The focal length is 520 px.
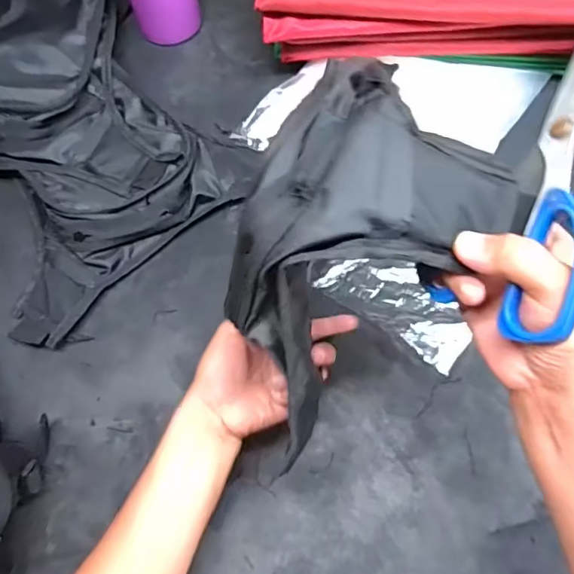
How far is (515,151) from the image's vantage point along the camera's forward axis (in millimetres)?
566

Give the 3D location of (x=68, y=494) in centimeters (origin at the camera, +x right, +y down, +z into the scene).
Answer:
(-18.5, 17.7, 44.2)

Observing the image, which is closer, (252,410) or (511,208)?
(511,208)

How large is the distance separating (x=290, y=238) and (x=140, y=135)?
14.00 inches

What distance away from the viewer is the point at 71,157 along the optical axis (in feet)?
1.793

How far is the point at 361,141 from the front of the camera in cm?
27.8

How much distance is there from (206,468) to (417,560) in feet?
0.615

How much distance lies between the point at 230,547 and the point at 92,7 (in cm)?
59.7

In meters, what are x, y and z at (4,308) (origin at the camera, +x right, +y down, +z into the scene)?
(-0.280, 0.021, 0.513)

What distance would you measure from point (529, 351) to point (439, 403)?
201mm

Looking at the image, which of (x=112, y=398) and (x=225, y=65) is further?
(x=225, y=65)

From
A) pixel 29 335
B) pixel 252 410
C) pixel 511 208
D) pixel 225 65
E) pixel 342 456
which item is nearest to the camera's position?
pixel 511 208

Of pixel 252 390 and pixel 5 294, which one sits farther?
pixel 5 294

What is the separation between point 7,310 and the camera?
0.511 meters

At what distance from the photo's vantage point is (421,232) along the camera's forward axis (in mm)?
268

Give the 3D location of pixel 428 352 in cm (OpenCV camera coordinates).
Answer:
(13.0, 6.0, 47.6)

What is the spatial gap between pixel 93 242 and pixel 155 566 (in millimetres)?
297

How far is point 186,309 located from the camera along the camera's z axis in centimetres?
50.7

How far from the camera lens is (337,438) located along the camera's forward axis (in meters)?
0.452

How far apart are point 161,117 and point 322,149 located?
328mm

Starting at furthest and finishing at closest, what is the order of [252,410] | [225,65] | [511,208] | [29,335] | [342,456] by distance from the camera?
[225,65], [29,335], [342,456], [252,410], [511,208]

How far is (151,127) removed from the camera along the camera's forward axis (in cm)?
56.2

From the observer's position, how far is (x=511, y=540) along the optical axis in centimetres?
41.9
